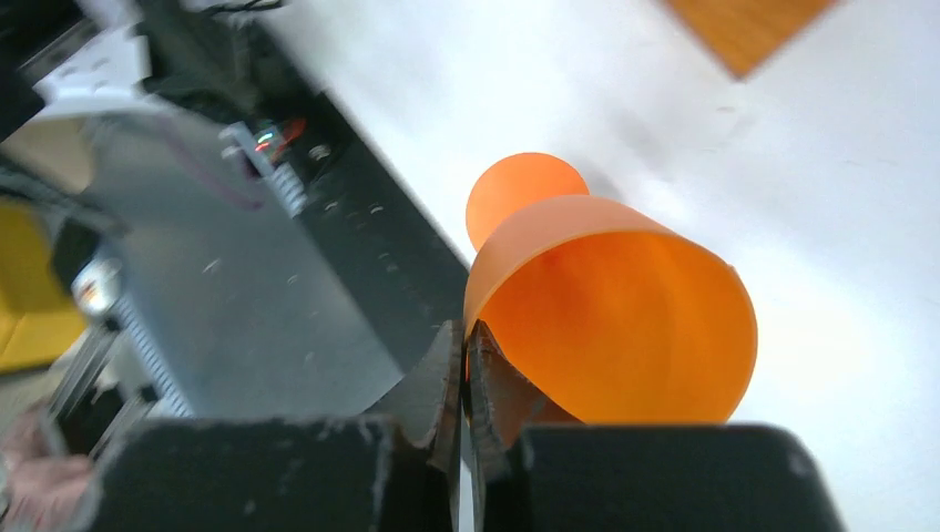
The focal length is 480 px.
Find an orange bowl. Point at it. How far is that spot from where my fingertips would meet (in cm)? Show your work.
Where the fingertips would meet: at (466, 327), depth ≈ 14.9 cm
Orange bowl: at (527, 177), depth ≈ 27.1 cm
Forward = object depth - fingertip depth = 27.1 - 14.9 = 12.2 cm
Right of the fingertips ≈ 3.3 cm
Down from the fingertips ≈ -7.0 cm
Total distance = √(forward² + right² + down²) = √(12.2² + 3.3² + (-7.0)²) = 14.4 cm
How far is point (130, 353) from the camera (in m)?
0.717
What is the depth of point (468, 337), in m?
0.126
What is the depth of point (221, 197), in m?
0.589
